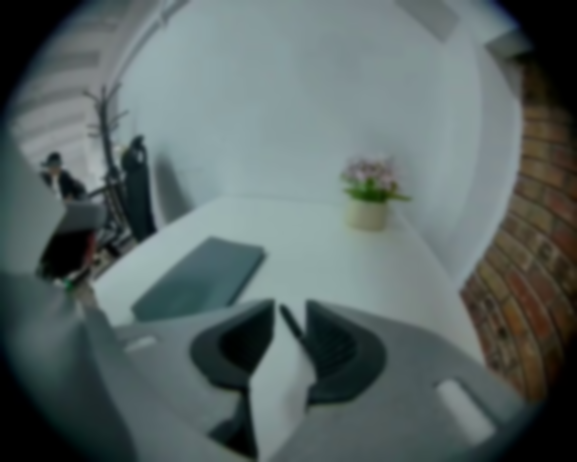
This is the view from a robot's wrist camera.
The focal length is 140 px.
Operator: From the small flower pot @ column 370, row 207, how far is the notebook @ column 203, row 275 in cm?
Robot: 40.7
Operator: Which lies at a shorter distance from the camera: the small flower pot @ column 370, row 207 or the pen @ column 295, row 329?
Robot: pen
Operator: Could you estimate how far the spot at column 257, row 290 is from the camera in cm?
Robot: 20.4
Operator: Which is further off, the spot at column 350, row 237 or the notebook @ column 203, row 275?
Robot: spot at column 350, row 237
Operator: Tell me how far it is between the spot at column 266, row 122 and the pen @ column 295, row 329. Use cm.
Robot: 59.7
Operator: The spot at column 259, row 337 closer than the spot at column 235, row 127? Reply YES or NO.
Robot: YES
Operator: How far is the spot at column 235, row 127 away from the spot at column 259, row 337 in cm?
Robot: 66.0
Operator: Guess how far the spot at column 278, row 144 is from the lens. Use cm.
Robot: 45.6
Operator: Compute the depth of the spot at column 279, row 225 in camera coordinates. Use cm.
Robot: 37.4
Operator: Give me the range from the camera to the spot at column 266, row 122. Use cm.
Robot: 42.5
